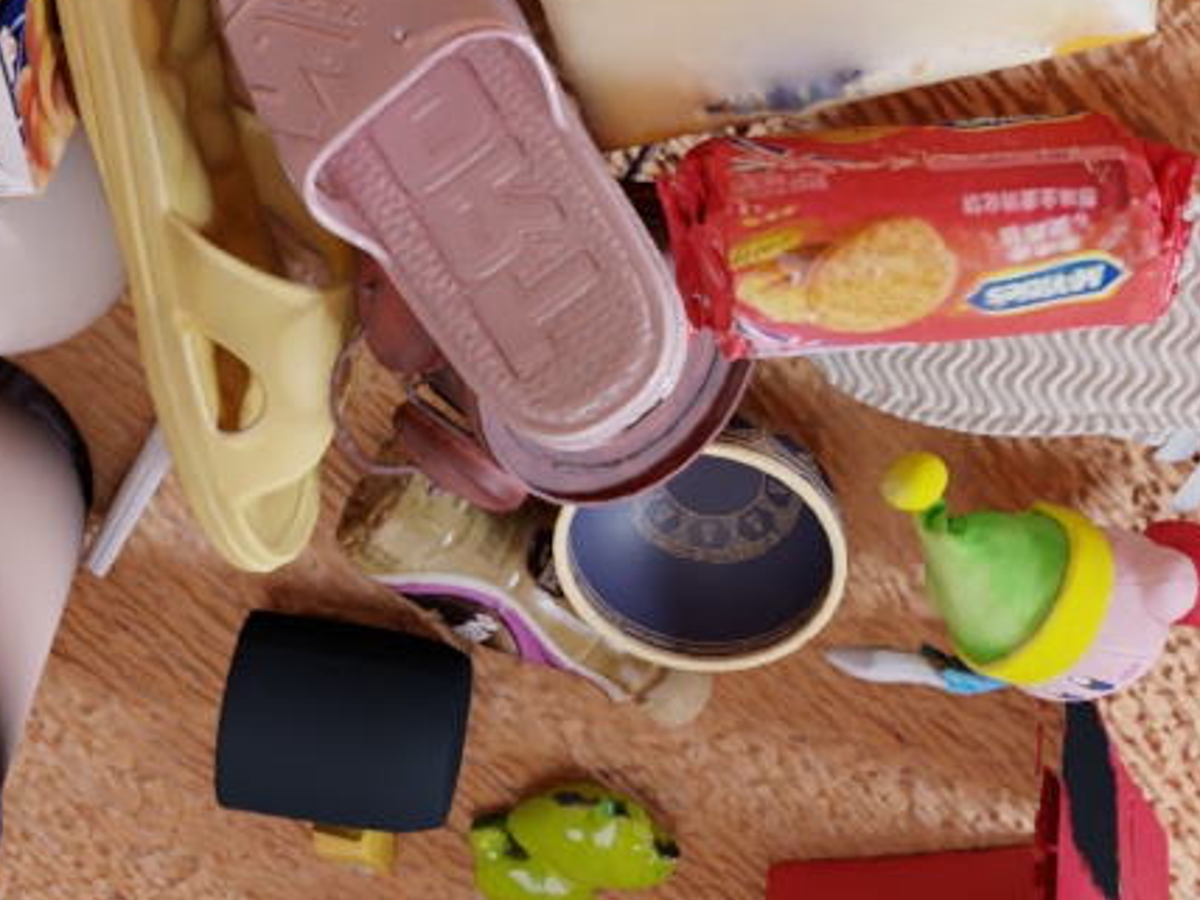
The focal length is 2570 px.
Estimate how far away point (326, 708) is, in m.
1.054
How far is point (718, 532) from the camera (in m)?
0.974
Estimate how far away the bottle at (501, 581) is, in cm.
104.3
